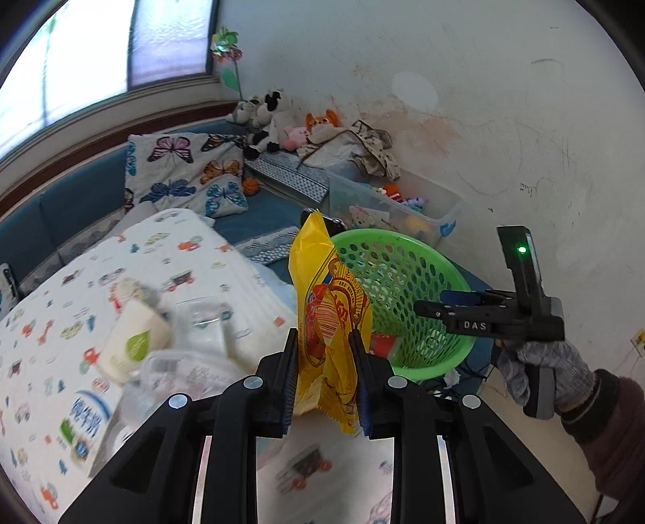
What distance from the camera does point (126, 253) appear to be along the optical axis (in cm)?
33.7

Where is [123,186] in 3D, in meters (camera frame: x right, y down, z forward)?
(-0.870, -0.386, 0.783)

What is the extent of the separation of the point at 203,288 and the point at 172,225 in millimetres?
191

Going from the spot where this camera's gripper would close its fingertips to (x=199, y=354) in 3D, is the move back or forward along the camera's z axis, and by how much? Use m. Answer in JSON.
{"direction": "forward", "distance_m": 0.049}

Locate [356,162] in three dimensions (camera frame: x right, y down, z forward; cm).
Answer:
(13.7, -43.6, 89.0)

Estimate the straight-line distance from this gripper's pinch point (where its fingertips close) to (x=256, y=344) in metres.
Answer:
0.15

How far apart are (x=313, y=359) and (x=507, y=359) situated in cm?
22.8

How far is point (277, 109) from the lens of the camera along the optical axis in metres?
1.00

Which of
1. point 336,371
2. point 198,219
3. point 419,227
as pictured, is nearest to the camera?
point 336,371

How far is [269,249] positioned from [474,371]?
2.510ft

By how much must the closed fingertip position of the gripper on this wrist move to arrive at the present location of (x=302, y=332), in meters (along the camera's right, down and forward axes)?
(-0.009, -0.007, -0.017)

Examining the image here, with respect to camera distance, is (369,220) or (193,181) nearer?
(369,220)

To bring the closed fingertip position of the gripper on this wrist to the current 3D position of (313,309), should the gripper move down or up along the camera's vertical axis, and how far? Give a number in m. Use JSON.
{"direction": "up", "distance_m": 0.019}

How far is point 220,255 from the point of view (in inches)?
13.92

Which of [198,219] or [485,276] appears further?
[485,276]

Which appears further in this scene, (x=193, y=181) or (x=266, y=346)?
(x=193, y=181)

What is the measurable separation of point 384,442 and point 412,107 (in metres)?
0.99

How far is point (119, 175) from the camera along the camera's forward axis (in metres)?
0.75

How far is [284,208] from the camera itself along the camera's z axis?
3.511 feet

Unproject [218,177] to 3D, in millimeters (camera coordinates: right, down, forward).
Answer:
(-465, -436, 994)

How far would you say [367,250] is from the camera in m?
0.44

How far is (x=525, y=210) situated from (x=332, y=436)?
894 millimetres

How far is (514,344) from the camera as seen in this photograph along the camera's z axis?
183 millimetres

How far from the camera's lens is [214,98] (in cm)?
143.1

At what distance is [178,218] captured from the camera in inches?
16.52

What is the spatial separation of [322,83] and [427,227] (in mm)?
849

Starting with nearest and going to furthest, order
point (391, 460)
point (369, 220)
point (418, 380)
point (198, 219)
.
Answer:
point (391, 460)
point (418, 380)
point (198, 219)
point (369, 220)
